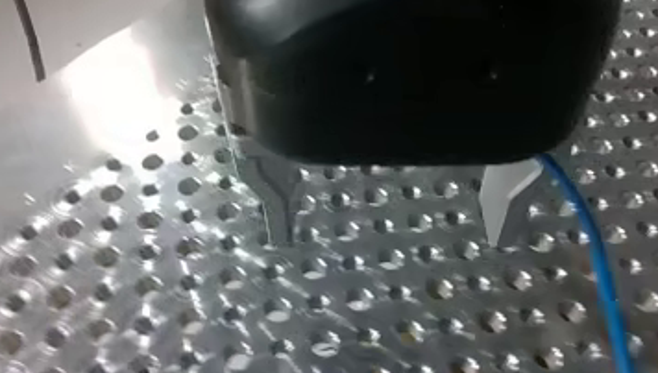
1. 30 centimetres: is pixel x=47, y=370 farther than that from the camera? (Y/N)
N
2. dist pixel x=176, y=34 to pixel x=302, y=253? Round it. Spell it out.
Fourteen centimetres
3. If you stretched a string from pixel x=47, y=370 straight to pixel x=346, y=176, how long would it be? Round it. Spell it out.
Twelve centimetres
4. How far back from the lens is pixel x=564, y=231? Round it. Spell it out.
Twenty-one centimetres
